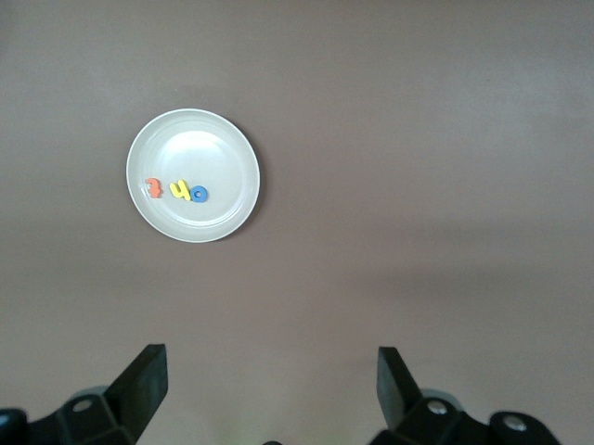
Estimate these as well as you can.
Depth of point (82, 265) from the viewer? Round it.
About 59 cm from the camera.
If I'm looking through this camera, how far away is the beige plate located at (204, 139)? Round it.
54 cm.
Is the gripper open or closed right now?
It's open.
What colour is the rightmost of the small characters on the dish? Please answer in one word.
Blue
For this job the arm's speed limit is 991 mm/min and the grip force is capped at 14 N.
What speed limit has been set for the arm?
991 mm/min
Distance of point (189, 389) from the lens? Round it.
Somewhere near 64 cm.
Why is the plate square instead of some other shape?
The plate is actually round, not square.
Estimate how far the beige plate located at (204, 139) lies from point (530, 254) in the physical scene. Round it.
Around 55 cm.
